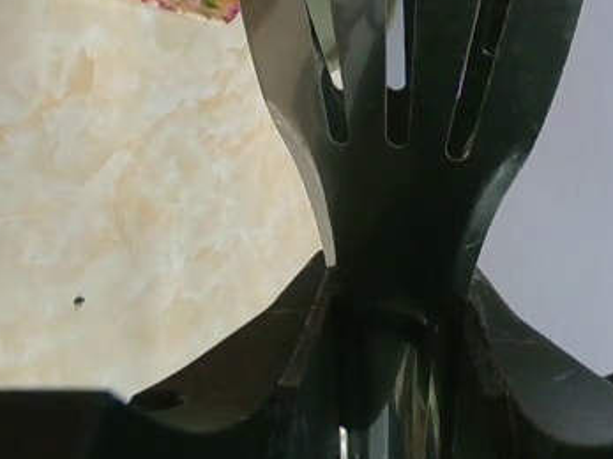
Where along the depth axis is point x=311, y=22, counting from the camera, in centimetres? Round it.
10 cm
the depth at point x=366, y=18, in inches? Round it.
4 in
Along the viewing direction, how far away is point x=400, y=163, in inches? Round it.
4 in
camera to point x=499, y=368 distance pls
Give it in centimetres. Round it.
9 cm
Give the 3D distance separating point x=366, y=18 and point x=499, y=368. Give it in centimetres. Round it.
5 cm
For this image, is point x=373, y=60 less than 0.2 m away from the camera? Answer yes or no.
yes
